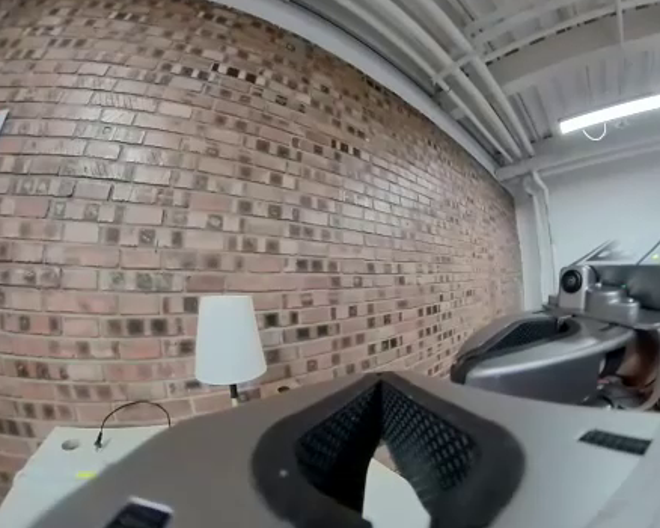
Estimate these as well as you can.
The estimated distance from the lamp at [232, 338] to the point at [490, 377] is forty-eight centimetres.
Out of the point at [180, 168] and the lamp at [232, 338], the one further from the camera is the point at [180, 168].
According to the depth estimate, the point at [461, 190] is one hundred fifty-five centimetres from the camera.
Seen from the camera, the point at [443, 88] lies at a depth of one hundred nineteen centimetres.
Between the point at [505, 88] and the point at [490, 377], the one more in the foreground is the point at [490, 377].
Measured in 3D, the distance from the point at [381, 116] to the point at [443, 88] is sixty-one centimetres.
